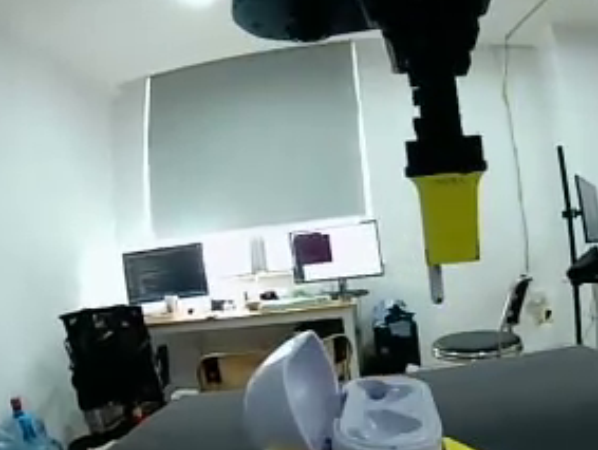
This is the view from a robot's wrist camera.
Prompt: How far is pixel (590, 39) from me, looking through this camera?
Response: Somewhere near 2.526m.

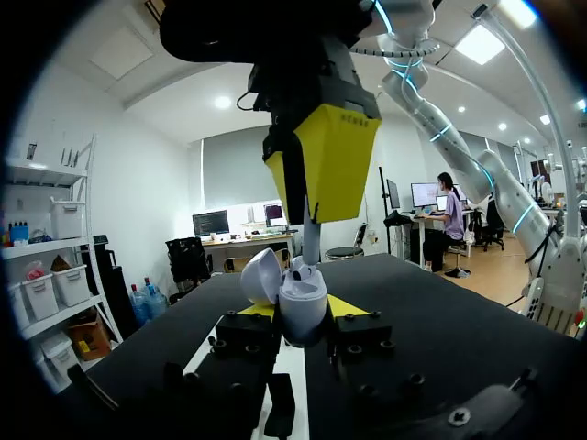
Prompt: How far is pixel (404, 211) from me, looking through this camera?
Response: Somewhere near 2.701m.

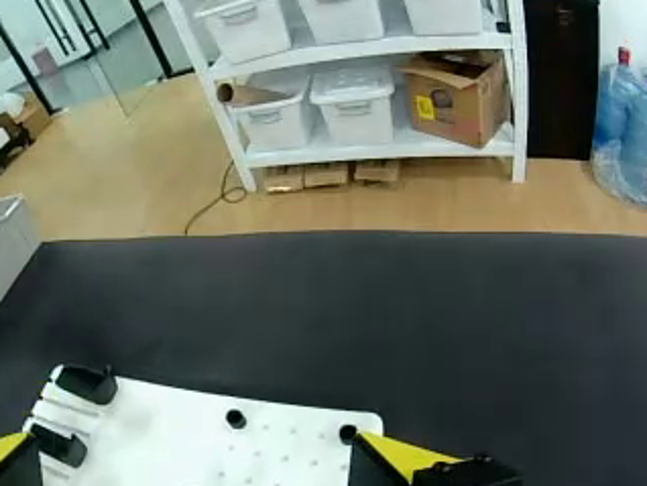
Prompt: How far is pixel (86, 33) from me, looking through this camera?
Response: Somewhere near 2.727m.

